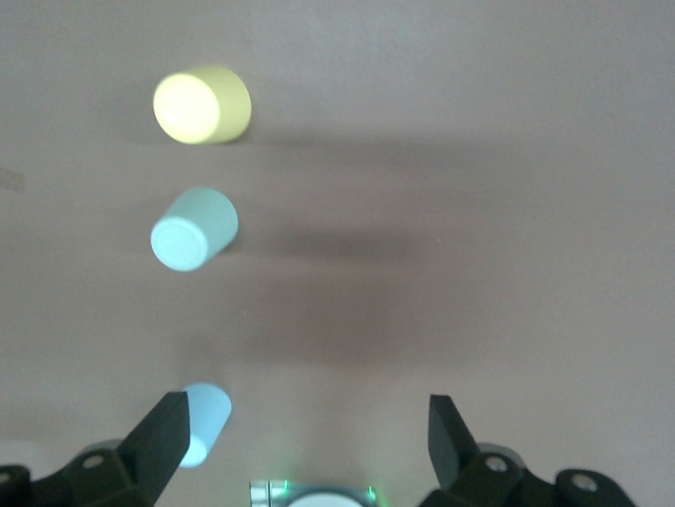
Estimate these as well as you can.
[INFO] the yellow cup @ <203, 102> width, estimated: 6.5 cm
